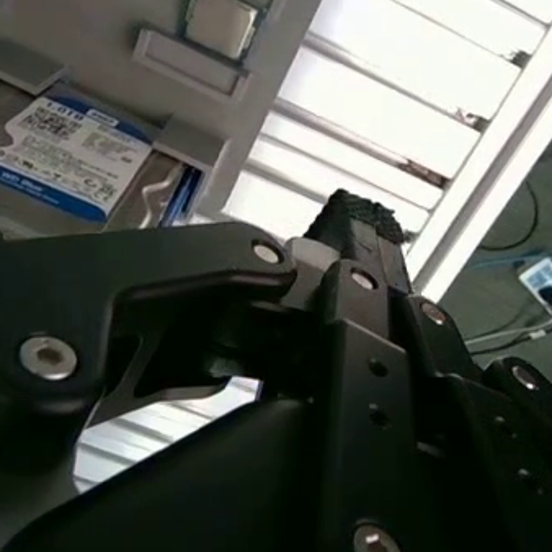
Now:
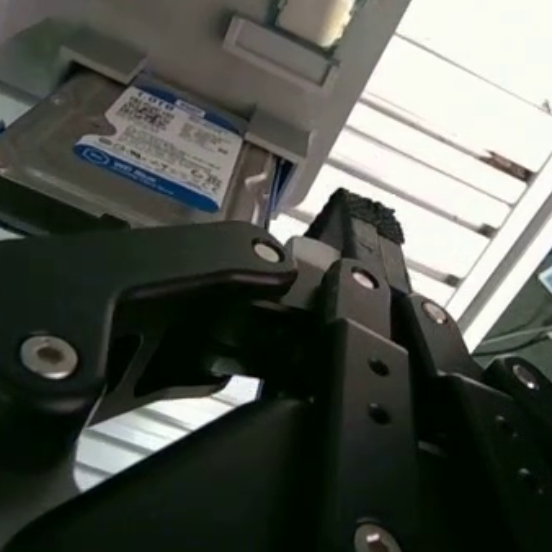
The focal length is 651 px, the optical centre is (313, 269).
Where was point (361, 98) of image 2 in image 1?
[276, 107]
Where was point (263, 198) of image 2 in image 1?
[160, 205]
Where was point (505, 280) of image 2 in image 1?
[429, 282]
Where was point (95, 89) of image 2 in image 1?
[2, 100]
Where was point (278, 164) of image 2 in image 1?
[187, 172]
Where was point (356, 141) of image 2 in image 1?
[273, 148]
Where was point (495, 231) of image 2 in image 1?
[415, 235]
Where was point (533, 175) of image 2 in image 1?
[448, 182]
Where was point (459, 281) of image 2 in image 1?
hidden
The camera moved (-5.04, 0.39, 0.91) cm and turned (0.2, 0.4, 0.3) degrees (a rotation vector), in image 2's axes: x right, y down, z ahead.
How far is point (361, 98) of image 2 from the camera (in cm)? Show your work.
In image 1: (276, 107)
Lens distortion: small
With the camera's turn undone = (276, 107) rotated by (-0.2, -0.4, -0.3) degrees = (271, 110)
Shift in x = 271 - 361 = -90 px
Pixels from centre = 271 - 313 = -42 px
Depth = (focal length * move right - pixels from centre * move ahead) / shift = (651 * (-5.04) - (-42) * 0.91) / (-90) = (-3281.04 - (-38.22)) / (-90) = -3242.82 / (-90) = 36.0 cm
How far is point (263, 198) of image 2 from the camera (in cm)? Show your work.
In image 1: (160, 205)
Lens distortion: small
With the camera's turn undone = (160, 205) rotated by (-0.2, -0.4, -0.3) degrees = (155, 208)
Shift in x = 155 - 263 = -108 px
Pixels from centre = 155 - 313 = -158 px
Depth = (focal length * move right - pixels from centre * move ahead) / shift = (651 * (-5.04) - (-158) * 0.91) / (-108) = (-3281.04 - (-143.78)) / (-108) = -3137.26 / (-108) = 29.0 cm
